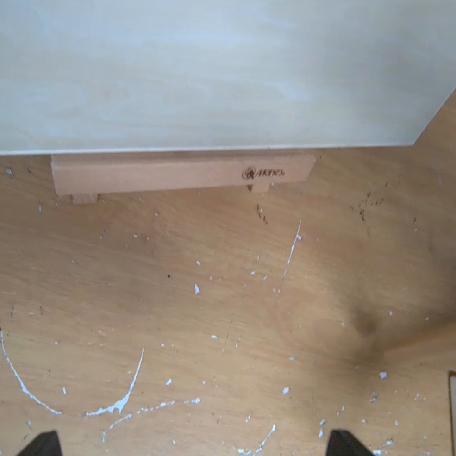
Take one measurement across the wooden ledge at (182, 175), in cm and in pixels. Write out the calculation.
Physical span ≈ 19.0 cm
Edge pixels: (52, 179), (310, 172)
Span in the image = √((310 - 52)² + (179 - 172)²) = 258 px
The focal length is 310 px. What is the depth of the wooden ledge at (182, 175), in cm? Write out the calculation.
Depth = focal length · physical span / span in the image = 310 · 19.0 / 258 = 22.8 cm
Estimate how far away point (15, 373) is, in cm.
20.6
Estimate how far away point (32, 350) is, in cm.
21.2
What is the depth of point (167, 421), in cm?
22.6
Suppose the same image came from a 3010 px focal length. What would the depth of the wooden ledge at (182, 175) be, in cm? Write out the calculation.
Depth = focal length · physical span / span in the image = 3010 · 19.0 / 258 = 221.7 cm
